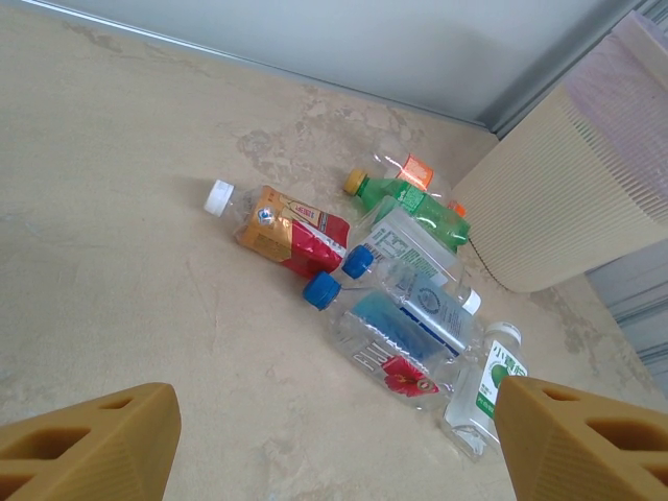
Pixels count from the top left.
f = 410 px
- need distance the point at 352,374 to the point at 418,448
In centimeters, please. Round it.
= 9
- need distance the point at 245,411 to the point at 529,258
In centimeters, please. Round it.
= 43
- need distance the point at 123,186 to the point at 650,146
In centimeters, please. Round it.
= 52
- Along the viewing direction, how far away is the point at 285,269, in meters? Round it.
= 0.40
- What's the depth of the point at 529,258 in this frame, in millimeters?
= 547
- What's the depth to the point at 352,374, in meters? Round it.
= 0.37
